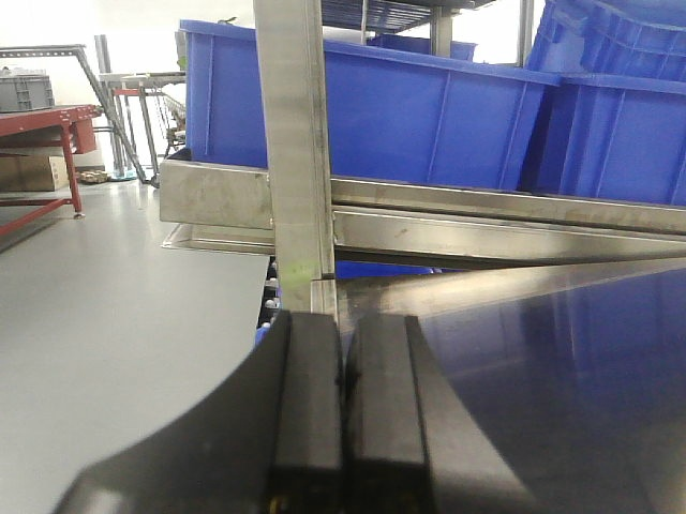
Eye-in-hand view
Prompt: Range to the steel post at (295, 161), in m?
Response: 0.530 metres

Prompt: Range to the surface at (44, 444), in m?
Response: 1.266 metres

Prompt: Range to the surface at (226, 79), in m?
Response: 0.615 metres

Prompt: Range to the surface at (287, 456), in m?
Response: 0.072 metres

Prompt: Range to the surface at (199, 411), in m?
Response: 0.081 metres

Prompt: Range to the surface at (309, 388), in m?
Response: 0.087 metres

